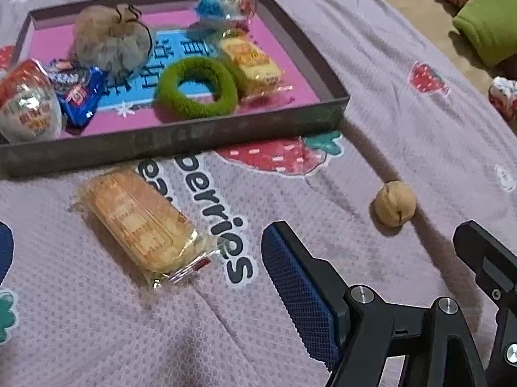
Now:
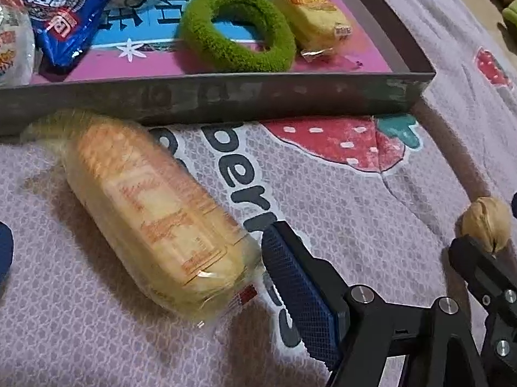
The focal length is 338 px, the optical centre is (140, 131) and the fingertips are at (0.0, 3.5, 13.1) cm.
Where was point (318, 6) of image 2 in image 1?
[255, 63]
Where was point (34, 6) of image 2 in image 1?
[56, 83]
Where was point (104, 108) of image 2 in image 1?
[110, 149]
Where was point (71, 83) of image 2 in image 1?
[86, 136]
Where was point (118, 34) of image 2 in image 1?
[115, 98]
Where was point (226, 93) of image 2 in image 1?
[190, 133]
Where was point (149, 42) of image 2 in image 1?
[136, 102]
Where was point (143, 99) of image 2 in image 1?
[135, 141]
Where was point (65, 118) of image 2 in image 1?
[84, 159]
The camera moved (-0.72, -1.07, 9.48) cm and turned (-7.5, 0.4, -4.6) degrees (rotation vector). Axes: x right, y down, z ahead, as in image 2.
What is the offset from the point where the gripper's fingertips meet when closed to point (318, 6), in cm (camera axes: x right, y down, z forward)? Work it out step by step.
Same point in image 1: (255, 63)
Lens distortion: too large to triangulate
Depth by eye ≈ 18.7 cm
Right of the camera ≈ 11.6 cm
Down from the camera ≈ -8.2 cm
From the fingertips = (right, down, depth) − fingertips = (11.6, -8.2, 18.7) − (0.0, 3.5, 13.1) = (11.6, -11.7, 5.6) cm
Is that point where the fingertips would close? no
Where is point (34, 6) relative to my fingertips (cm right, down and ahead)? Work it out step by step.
Same point in image 1: (56, 83)
Lens distortion: too large to triangulate
Depth by eye ≈ 19.2 cm
Right of the camera ≈ -6.6 cm
Down from the camera ≈ -7.8 cm
From the fingertips = (right, down, depth) − fingertips = (-6.6, -7.8, 19.2) − (0.0, 3.5, 13.1) = (-6.6, -11.3, 6.1) cm
Is that point where the fingertips would close? no
